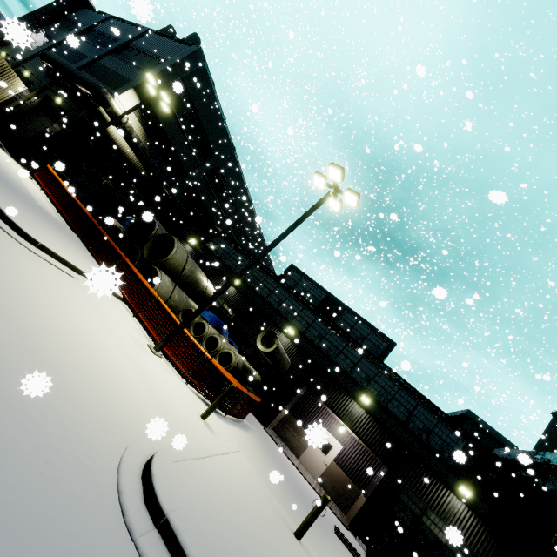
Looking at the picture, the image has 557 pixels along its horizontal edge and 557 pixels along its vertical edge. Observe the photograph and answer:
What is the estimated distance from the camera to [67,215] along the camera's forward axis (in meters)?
15.0

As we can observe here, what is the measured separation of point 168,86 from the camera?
21328 millimetres

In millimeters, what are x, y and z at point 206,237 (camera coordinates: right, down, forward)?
(-6333, -3646, 24562)

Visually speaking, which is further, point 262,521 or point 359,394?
point 359,394

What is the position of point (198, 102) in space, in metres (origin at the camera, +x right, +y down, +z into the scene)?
(-6.72, -14.87, 23.50)

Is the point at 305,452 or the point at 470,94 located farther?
the point at 305,452

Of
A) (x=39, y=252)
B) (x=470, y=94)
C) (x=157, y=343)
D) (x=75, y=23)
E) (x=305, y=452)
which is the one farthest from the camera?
(x=75, y=23)

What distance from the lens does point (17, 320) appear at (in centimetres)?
490

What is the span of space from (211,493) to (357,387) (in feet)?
43.9

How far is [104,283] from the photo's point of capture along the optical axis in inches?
44.1

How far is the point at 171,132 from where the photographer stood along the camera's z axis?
23391mm

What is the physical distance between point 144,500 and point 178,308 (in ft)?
41.8

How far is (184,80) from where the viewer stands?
856 inches

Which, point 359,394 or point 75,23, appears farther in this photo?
point 75,23

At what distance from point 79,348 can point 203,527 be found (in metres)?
4.22

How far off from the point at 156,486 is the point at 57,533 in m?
1.44

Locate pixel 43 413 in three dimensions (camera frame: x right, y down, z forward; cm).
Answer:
(-316, 183, 376)

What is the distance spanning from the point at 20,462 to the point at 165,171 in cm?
2593

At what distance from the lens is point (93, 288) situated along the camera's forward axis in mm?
1106

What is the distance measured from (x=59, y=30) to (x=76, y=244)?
32439mm

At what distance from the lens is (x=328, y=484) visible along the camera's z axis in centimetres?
1639

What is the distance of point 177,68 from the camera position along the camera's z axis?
20734 millimetres

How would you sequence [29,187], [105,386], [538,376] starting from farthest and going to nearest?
[29,187], [538,376], [105,386]
